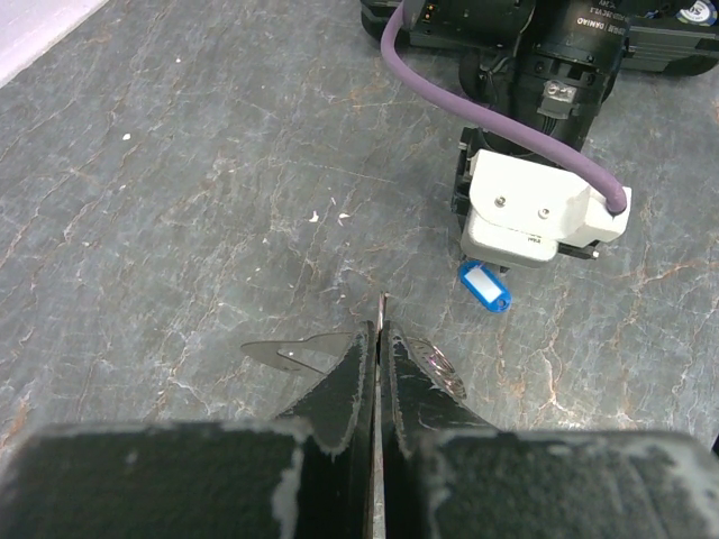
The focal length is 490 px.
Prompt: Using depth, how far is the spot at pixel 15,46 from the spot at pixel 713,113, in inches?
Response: 27.2 inches

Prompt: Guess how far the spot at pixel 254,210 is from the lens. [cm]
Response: 42.7 centimetres

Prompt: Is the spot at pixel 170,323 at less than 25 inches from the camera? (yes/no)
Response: Yes

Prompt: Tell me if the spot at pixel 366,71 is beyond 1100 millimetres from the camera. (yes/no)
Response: No

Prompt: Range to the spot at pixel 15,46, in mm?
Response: 512 millimetres

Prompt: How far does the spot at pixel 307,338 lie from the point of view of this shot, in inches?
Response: 15.1 inches

